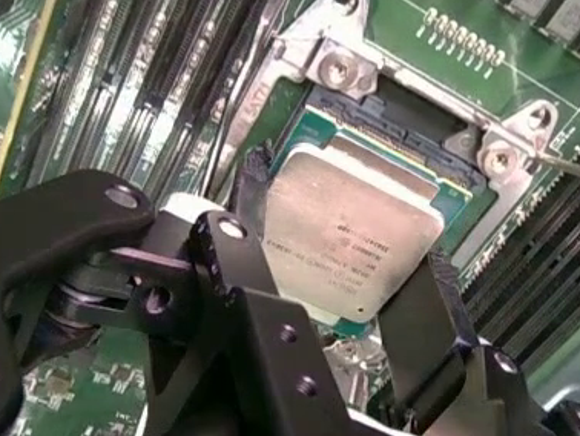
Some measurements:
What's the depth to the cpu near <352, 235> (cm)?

About 14.6cm

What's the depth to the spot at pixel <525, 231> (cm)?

About 16.5cm

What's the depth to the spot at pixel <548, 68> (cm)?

About 14.5cm

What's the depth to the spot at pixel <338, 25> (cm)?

About 13.7cm

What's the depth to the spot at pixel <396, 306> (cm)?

About 15.2cm

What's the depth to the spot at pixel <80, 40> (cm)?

About 13.7cm

